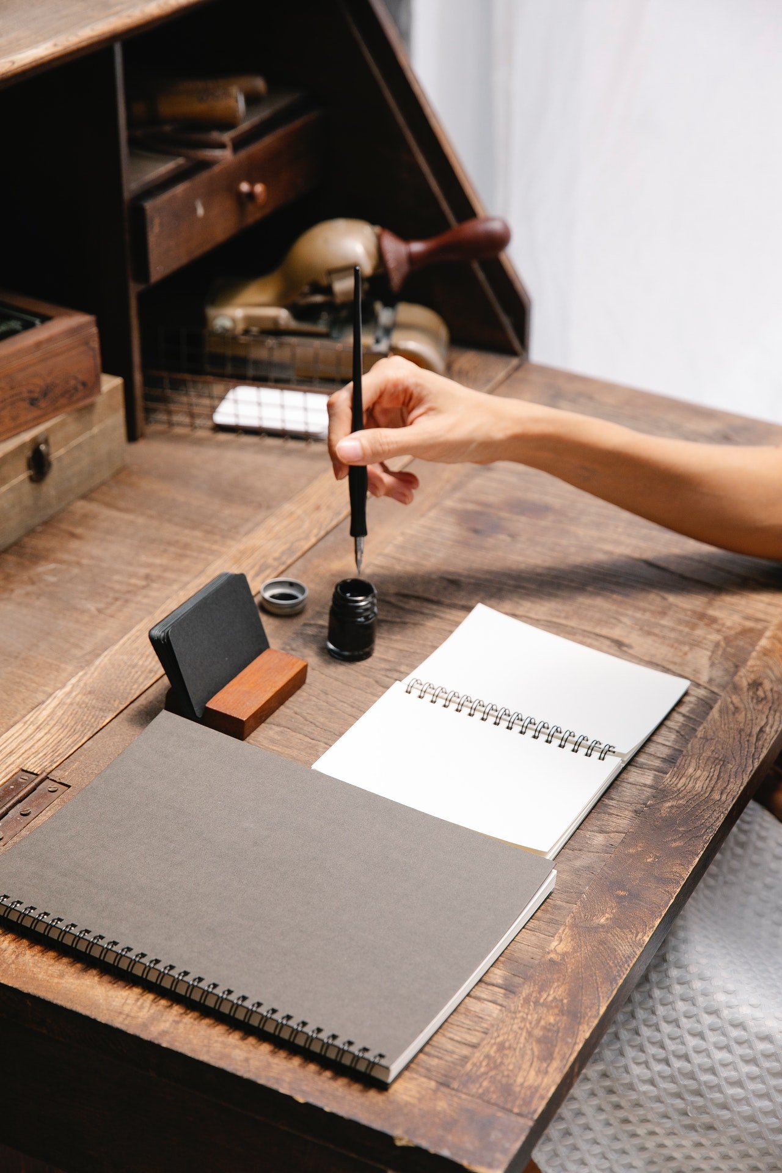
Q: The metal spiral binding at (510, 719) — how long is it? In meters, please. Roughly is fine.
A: About 0.13 meters.
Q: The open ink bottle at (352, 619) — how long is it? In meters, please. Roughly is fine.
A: About 0.05 meters.
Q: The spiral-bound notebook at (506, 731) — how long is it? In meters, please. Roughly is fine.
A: About 0.23 meters.
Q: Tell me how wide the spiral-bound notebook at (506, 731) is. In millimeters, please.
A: About 149 millimeters, judging by the image.
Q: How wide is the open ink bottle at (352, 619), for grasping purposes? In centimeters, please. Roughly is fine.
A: Best guess: 3 centimeters.
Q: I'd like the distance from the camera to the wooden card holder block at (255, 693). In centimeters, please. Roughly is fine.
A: It's roughly 109 centimeters from the lens.
